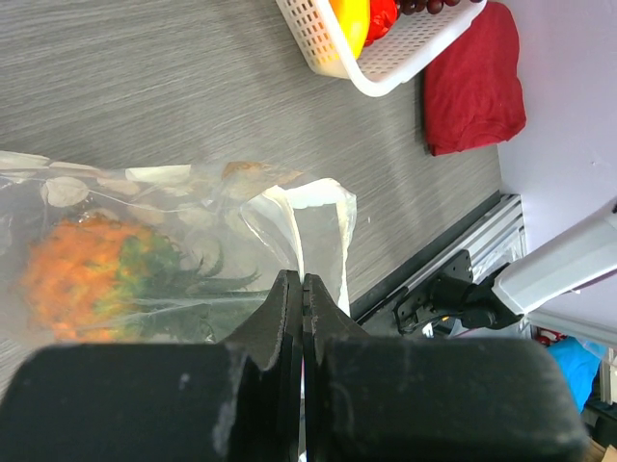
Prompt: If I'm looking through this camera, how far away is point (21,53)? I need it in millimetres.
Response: 287 millimetres

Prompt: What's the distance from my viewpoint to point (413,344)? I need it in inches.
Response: 1.4 inches

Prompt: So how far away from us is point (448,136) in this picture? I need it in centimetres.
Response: 56.1 centimetres

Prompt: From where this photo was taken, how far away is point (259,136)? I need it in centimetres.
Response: 41.4 centimetres

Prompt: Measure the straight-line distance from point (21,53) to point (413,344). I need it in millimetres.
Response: 373 millimetres

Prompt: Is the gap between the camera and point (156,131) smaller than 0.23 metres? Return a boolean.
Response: false

